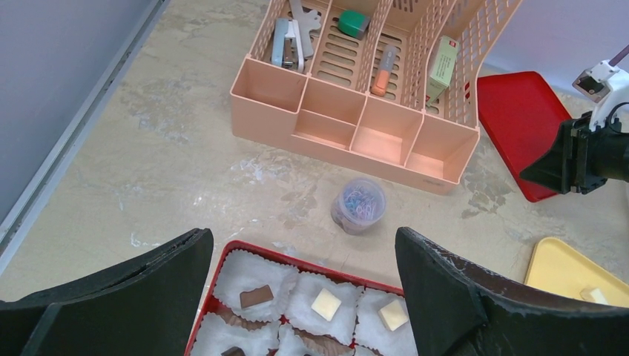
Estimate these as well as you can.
Query: tcp to the brown chocolate seen at 254,297 along the approach axis, how far
(Unit: inches) No need to be exact.
Result: 2
Query: The brown chocolate seen at 254,297 is to the right of the end effector, true?
Result: No
